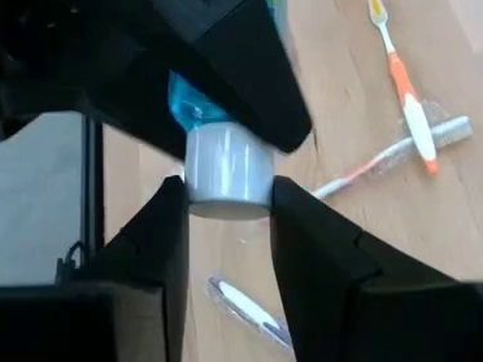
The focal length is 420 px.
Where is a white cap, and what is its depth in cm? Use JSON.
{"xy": [227, 174], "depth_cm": 9.5}
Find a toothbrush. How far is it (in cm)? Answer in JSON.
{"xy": [412, 108], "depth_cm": 33.8}
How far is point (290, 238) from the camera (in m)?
0.085
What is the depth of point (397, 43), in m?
0.382
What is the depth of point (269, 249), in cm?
36.4
